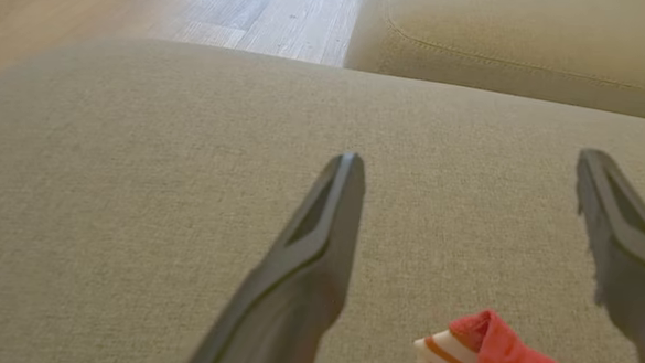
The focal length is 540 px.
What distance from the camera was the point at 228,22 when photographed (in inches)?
53.10

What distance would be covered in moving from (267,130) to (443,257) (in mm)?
141

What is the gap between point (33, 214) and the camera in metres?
0.284

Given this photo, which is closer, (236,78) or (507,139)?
(507,139)

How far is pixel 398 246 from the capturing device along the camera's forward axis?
27.2cm

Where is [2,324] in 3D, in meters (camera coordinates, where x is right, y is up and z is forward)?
(-0.114, -0.052, 0.237)

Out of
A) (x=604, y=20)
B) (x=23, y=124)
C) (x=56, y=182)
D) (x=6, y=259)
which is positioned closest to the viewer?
(x=6, y=259)

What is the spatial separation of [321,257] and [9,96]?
13.64 inches

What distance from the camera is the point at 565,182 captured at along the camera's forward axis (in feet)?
1.057

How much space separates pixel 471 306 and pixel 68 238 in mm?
180

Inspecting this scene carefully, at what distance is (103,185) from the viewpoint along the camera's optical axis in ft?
0.990

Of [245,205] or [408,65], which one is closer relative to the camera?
[245,205]

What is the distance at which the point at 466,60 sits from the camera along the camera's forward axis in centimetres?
59.7

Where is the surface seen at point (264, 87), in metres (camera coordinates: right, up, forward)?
(-0.040, 0.067, 0.401)

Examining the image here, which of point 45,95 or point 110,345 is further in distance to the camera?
point 45,95

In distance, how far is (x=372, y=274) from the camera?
0.848 feet

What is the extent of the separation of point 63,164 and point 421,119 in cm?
21.0

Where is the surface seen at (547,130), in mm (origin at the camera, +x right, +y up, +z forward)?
(168, 37, 384)

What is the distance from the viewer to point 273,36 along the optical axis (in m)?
1.323

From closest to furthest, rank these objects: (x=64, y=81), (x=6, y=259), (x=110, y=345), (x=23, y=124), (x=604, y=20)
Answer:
(x=110, y=345) < (x=6, y=259) < (x=23, y=124) < (x=64, y=81) < (x=604, y=20)

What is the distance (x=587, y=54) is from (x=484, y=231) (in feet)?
1.445

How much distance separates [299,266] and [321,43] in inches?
50.93

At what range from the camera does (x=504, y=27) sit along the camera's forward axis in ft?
2.045
